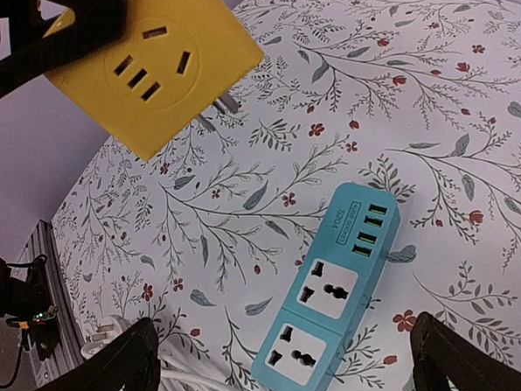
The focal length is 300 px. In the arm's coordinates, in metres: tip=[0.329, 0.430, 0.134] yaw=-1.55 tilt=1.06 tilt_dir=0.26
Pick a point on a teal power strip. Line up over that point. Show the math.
Teal power strip: pixel (336, 289)
Spot straight below the gripper: (350, 342)
Offset right in the image ~ -0.002 m
Offset up in the image ~ 0.035 m
Image right, in the arm's axes = (cos(yaw), sin(yaw)) = (cos(-1.55), sin(-1.55)) = (0.021, -1.000)
Image up, in the arm's axes = (-sin(yaw), cos(yaw)) = (1.000, 0.021)
Move = offset right * image right + offset up * image up = -0.002 * (0.021, -1.000) + 0.035 * (1.000, 0.021) = (0.035, 0.003) m
New position = tip + move = (0.329, 0.430) + (0.035, 0.003) = (0.364, 0.433) m
Length of the move = sqrt(0.035**2 + 0.003**2) = 0.035 m
Lined up already (within 0.02 m)? 0.035 >= 0.02, so no
